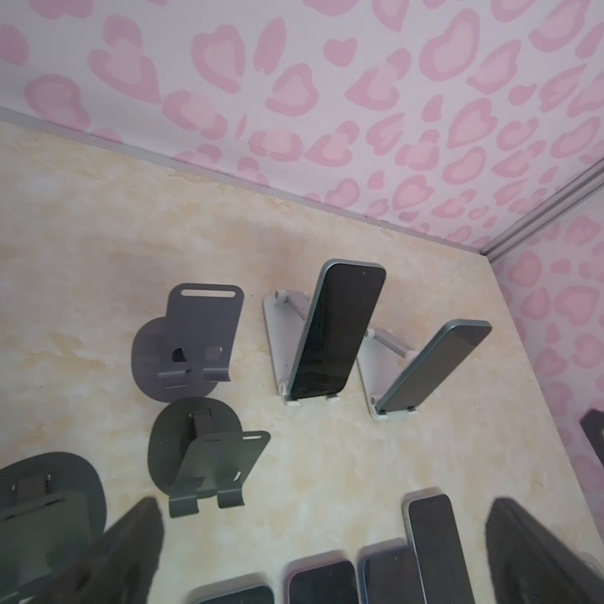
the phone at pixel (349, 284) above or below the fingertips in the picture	above
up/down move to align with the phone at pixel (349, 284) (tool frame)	3.4 cm down
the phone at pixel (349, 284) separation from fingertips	24.0 cm
